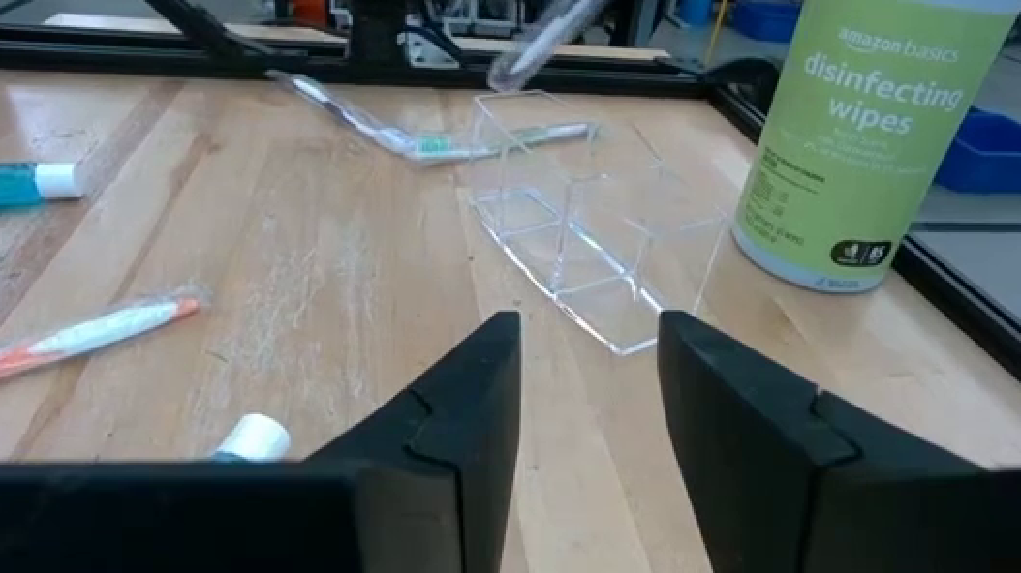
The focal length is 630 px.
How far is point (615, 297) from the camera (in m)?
0.376
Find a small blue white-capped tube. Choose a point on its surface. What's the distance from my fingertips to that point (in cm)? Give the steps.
Where the fingertips would meet: pixel (588, 334), depth ≈ 10.9 cm
Small blue white-capped tube: pixel (256, 444), depth ≈ 24.1 cm
Forward = object depth - fingertip depth = 24.1 - 10.9 = 13.2 cm
Right of the fingertips ≈ -11.6 cm
Down from the fingertips ≈ 6.6 cm
Distance = sqrt(forward^2 + right^2 + down^2) = sqrt(13.2^2 + (-11.6)^2 + 6.6^2) = 18.8 cm
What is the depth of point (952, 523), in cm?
4.2
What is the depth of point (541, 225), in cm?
43.7
